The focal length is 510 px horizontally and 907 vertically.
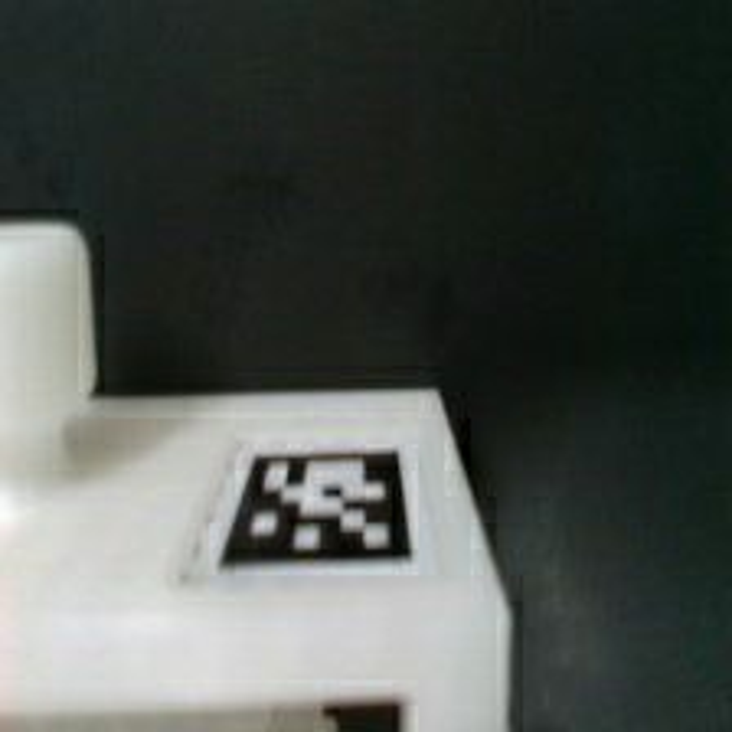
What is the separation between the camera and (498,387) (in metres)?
0.089

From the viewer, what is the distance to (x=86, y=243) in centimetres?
8.5

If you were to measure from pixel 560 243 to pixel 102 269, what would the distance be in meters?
0.075

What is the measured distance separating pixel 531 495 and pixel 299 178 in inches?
2.00

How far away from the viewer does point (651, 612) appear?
0.314 feet

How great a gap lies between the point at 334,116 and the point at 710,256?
6.3 cm

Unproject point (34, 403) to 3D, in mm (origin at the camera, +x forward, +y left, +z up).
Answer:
(65, 43, -3)

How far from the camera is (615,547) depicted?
0.307 feet

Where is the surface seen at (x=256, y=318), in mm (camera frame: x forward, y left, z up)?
(87, 19, 4)

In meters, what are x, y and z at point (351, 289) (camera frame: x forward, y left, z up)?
(0.086, 0.003, 0.007)

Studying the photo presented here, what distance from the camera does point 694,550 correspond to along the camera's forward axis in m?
0.093

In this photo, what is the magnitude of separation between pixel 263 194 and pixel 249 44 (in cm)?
1.3

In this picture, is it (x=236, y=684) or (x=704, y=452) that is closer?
(x=236, y=684)

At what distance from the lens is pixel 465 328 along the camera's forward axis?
0.087 m

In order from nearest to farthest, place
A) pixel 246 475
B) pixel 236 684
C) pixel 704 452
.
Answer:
pixel 236 684 < pixel 246 475 < pixel 704 452

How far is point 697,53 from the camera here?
80 millimetres

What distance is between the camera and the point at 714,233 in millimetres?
84

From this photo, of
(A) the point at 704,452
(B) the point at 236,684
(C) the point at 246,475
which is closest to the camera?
(B) the point at 236,684

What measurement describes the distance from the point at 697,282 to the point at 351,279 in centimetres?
5.7

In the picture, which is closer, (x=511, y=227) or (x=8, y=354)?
(x=8, y=354)

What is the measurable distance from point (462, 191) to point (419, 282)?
0.035 feet

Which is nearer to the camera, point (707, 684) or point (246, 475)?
point (246, 475)

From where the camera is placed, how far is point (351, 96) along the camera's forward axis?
8.1 cm
